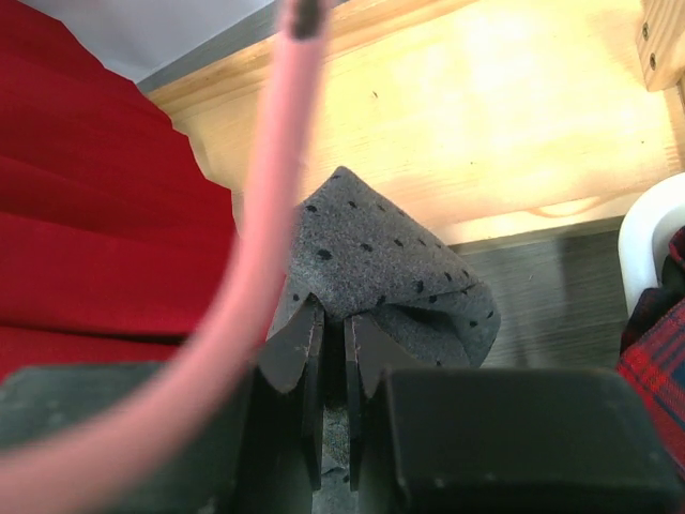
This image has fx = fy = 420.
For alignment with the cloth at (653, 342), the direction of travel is right.
